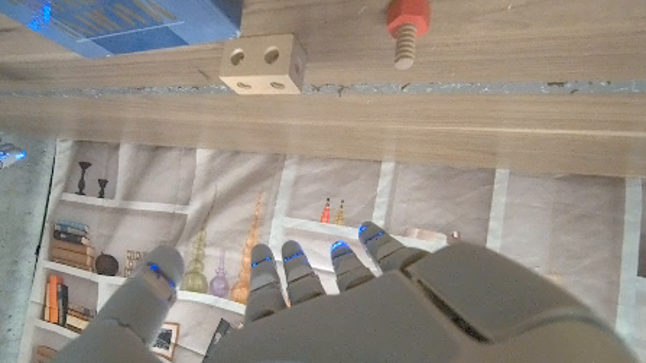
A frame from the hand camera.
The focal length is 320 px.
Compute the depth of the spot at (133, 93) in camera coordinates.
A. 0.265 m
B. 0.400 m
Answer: B
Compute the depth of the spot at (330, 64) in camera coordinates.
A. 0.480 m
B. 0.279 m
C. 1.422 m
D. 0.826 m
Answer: B
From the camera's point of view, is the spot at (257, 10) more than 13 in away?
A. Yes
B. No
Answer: B
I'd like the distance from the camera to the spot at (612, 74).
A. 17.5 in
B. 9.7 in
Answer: B
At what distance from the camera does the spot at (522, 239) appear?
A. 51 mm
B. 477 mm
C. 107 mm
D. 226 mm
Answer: B
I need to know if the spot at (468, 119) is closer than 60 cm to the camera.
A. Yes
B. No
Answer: A
